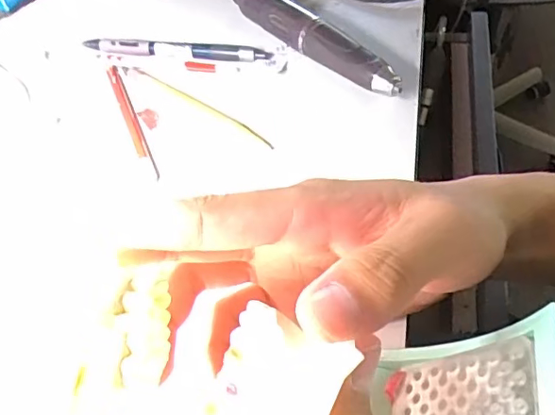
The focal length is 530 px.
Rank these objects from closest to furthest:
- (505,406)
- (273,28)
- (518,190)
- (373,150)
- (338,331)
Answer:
1. (338,331)
2. (505,406)
3. (518,190)
4. (373,150)
5. (273,28)

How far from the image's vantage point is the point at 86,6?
0.44m

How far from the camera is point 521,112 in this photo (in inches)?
65.94

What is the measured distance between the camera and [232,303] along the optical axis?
22.5 cm

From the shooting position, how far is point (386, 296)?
147 millimetres

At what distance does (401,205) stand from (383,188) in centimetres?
1.2

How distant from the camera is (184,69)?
0.38m

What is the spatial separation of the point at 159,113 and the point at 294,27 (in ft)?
0.36

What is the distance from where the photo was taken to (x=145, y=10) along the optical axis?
1.528 ft

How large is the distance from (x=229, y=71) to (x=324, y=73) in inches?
2.66

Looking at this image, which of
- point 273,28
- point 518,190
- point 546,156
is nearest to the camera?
point 518,190

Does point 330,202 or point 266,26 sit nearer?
point 330,202

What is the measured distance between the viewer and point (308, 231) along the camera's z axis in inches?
6.91

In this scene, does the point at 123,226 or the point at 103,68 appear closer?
the point at 123,226

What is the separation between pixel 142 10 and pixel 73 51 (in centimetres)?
8.3

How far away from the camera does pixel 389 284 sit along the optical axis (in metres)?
0.15

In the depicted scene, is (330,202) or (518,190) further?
(518,190)

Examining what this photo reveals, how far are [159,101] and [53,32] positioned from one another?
13.4cm

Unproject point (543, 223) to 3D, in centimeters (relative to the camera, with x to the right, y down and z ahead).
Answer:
(11.5, 0.7, 23.0)

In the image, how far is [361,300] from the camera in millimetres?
146

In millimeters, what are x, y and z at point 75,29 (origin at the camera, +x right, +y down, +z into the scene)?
(-162, -142, 426)

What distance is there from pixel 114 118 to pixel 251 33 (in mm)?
134

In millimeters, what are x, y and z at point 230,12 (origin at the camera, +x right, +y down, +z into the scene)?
(-38, -159, 435)
